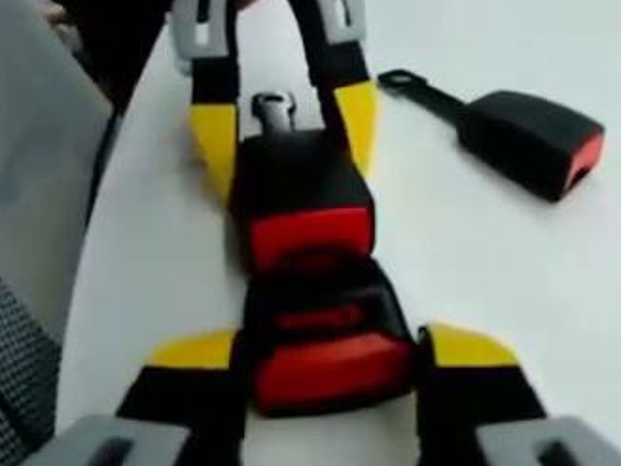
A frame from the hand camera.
- Can you tell me which is farther away, the surface at x=44, y=394 or the surface at x=351, y=61? Reply in plain English.
- The surface at x=351, y=61, it's more distant.
- The surface at x=72, y=374 is how far from the camera? No need to be exact. Reply in plain English.
- Roughly 13 cm from the viewpoint.
- Let me know the depth of the surface at x=159, y=376. No need to be exact. Reply in plain English.
- It's about 8 cm away.
- Give me the range from the camera to the surface at x=366, y=296. No need to be exact. Reply in plain English.
- Approximately 12 cm.
- Range to the surface at x=576, y=71? No need to be exact. Reply in plain English.
- Close to 27 cm.
